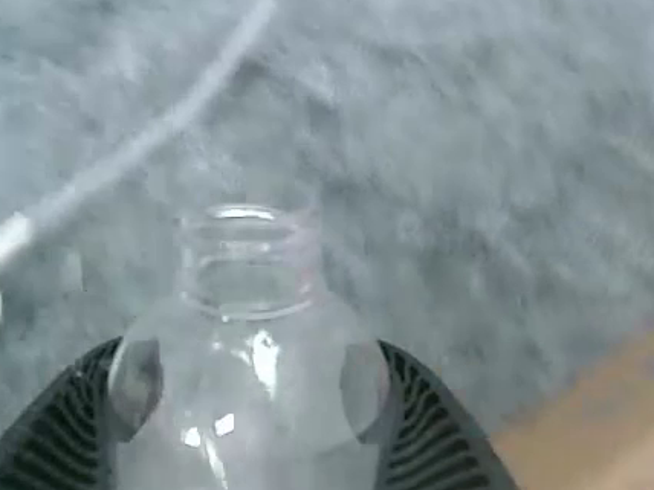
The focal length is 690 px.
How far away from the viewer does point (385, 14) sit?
0.223m

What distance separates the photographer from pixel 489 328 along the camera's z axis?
22.3cm

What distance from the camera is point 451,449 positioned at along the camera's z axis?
102 millimetres

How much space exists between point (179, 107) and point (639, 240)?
0.519 ft

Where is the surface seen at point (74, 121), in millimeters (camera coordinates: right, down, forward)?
(-73, -36, 195)

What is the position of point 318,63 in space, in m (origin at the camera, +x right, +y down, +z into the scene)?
(-0.003, -0.057, 0.216)

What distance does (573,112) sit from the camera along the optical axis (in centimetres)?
23.8

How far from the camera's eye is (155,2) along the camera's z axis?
20.4cm

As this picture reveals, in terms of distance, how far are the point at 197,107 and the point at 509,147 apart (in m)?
0.102

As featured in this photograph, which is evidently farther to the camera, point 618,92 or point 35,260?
point 618,92

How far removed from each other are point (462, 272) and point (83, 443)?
0.489ft

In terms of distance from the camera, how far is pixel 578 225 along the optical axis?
23.4 cm

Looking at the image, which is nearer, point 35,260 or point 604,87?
point 35,260

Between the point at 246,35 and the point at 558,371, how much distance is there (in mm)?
145

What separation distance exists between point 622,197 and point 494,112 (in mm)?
53

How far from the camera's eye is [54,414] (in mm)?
102

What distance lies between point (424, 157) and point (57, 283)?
11.8 centimetres

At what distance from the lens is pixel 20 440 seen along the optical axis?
94 mm

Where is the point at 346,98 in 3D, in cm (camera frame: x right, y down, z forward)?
(0.6, -4.6, 21.7)

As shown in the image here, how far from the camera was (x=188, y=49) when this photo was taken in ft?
0.675
